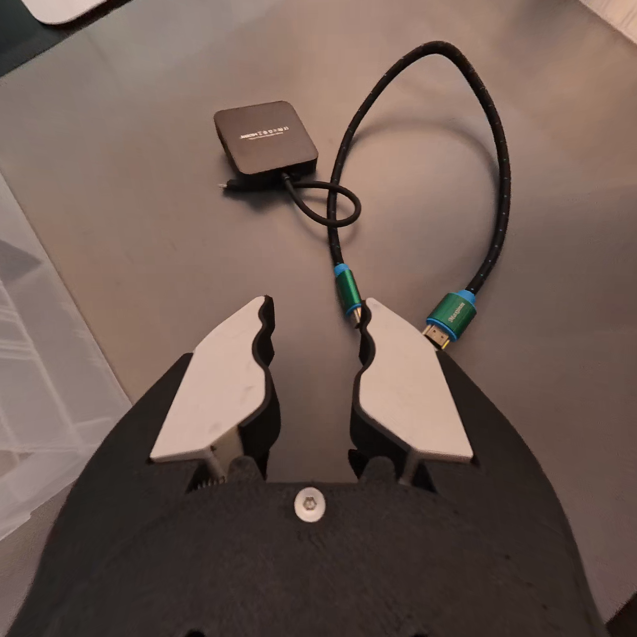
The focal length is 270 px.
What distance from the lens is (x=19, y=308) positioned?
0.142 metres

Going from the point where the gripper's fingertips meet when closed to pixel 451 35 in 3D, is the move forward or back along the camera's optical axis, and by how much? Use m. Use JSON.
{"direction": "forward", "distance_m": 0.084}

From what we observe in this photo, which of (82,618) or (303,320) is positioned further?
(303,320)

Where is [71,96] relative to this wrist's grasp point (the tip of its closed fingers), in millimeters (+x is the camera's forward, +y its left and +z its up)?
(89, 215, 184)

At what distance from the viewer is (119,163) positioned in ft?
0.707

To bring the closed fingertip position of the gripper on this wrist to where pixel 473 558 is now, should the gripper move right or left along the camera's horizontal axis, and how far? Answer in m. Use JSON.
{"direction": "right", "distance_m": 0.026}

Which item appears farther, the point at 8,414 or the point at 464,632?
the point at 8,414

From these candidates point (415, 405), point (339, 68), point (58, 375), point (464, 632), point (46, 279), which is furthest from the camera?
point (339, 68)

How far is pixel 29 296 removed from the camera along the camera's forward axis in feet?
0.509

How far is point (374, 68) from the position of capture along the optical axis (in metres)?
0.224

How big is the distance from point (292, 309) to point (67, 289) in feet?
0.545

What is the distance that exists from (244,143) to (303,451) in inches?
8.28

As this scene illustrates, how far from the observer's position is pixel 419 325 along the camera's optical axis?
0.583 ft

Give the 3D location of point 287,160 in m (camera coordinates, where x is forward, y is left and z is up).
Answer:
(0.189, 0.022, 0.111)

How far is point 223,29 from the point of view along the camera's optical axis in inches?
9.50

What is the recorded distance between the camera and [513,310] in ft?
0.580

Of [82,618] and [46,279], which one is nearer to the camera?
[82,618]

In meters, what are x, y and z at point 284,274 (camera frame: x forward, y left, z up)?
(0.190, 0.024, 0.031)

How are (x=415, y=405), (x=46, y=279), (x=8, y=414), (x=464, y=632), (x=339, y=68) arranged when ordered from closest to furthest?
(x=464, y=632), (x=415, y=405), (x=8, y=414), (x=46, y=279), (x=339, y=68)

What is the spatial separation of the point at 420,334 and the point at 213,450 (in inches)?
3.02

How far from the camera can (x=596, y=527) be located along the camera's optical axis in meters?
0.149

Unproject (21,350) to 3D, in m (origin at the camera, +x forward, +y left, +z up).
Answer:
(0.127, 0.141, -0.015)

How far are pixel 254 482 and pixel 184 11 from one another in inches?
15.29

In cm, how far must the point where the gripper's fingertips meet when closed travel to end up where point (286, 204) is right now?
9.8

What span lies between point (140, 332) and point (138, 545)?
17.1cm

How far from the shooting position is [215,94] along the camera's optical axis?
22.6cm

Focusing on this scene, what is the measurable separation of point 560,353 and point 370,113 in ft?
0.730
